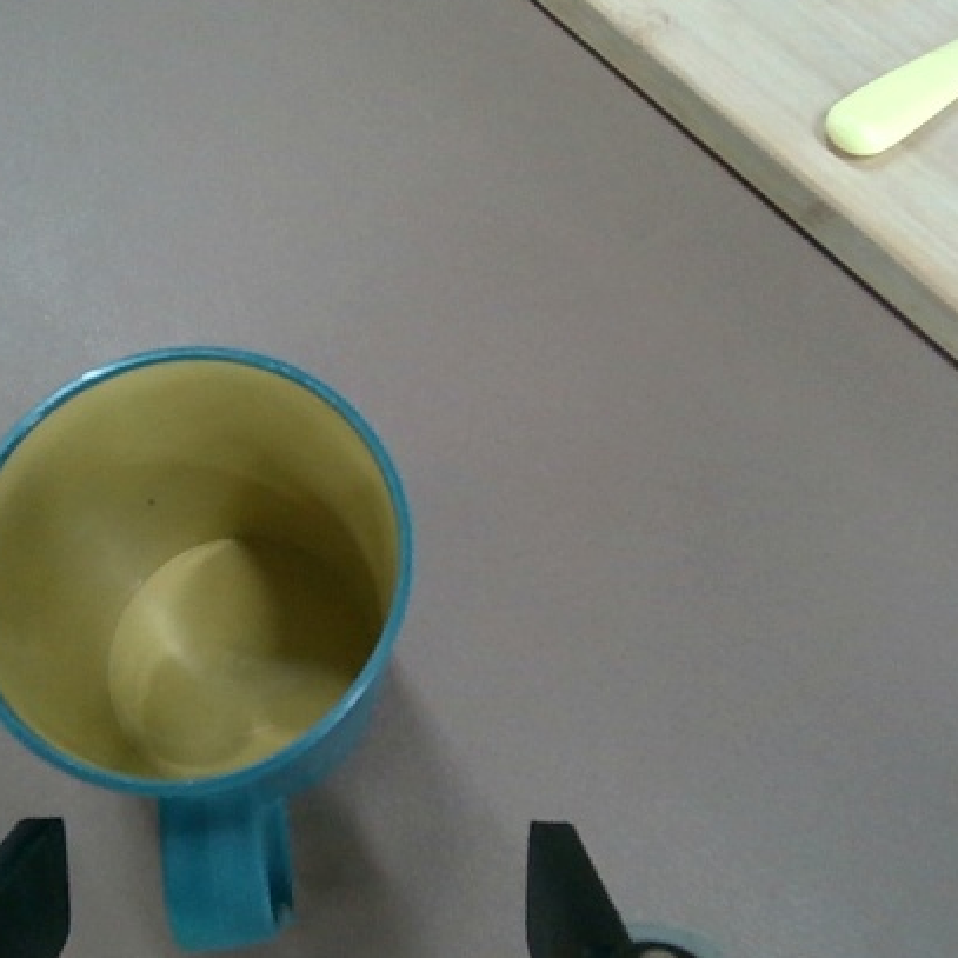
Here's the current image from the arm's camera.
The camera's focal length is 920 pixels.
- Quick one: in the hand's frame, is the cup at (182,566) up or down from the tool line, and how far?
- Up by 0.046 m.
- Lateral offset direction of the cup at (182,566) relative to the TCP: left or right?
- Left.
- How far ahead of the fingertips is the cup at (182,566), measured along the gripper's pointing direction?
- About 0.098 m.
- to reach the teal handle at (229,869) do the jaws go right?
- Nope.
